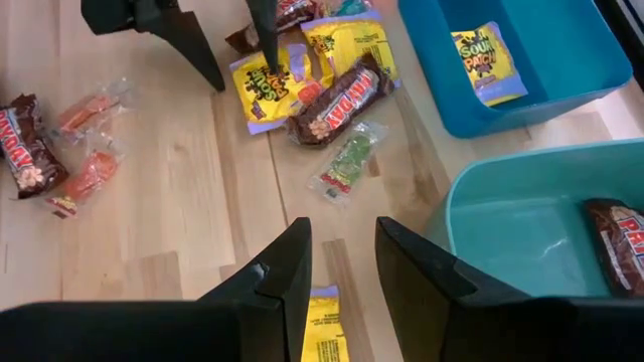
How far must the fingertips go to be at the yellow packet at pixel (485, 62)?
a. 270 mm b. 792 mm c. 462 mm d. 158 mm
a
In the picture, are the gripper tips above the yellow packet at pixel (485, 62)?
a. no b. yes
a
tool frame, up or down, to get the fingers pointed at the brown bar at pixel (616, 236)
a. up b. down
b
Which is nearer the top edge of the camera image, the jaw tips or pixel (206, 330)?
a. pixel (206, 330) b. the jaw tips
b
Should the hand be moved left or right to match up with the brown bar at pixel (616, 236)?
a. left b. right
b
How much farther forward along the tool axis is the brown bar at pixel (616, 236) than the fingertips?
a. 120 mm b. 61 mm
a
